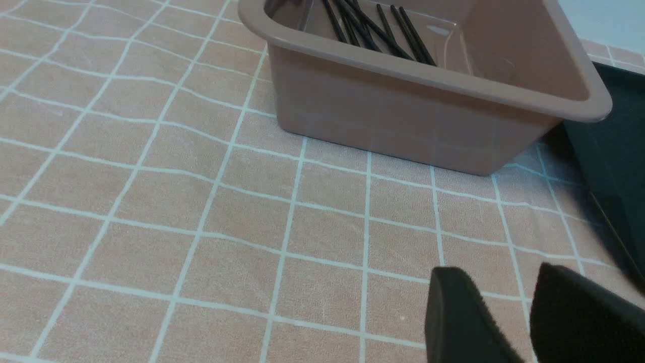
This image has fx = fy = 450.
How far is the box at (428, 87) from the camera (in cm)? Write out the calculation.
Real size ≈ 21.6 cm
Endpoints: (274, 87), (605, 87)
Size in the image = 605 - 274 = 331 px
Depth = focal length * real size / size in the image = 450 * 21.6 / 331 = 29.4 cm
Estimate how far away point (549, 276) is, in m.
0.111
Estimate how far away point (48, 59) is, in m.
0.330
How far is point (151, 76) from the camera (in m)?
0.343
